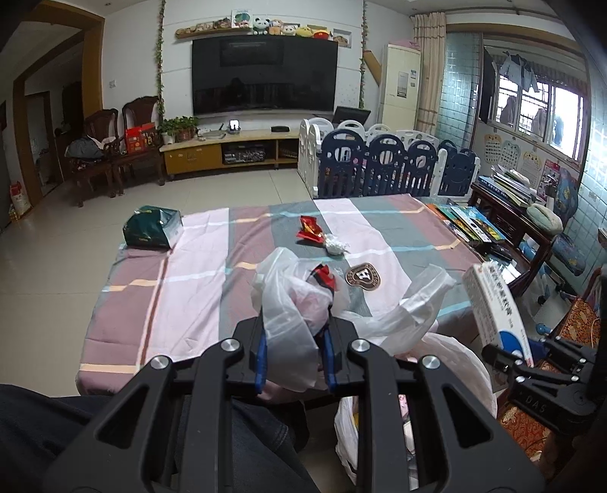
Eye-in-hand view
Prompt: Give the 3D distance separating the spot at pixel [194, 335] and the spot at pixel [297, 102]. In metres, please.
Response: 2.744 m

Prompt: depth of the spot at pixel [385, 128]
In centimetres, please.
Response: 236.2 cm

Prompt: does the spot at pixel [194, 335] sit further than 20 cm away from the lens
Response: yep

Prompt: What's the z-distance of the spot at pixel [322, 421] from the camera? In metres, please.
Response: 0.559 m

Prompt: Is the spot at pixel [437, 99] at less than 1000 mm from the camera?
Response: nope

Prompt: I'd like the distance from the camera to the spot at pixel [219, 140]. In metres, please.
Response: 2.087 m

